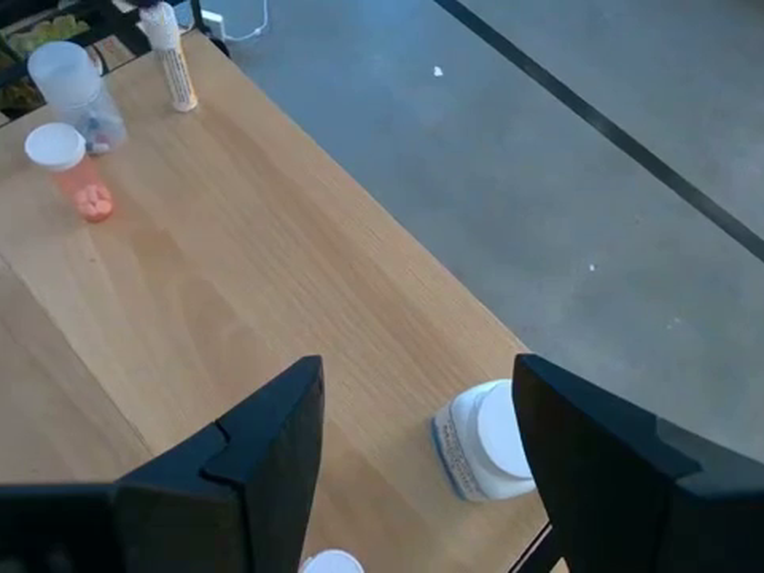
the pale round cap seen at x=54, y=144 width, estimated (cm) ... 2.7
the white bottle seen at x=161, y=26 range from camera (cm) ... 29.3
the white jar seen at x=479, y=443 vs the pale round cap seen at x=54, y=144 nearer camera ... white jar
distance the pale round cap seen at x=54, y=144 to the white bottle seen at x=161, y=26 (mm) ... 92
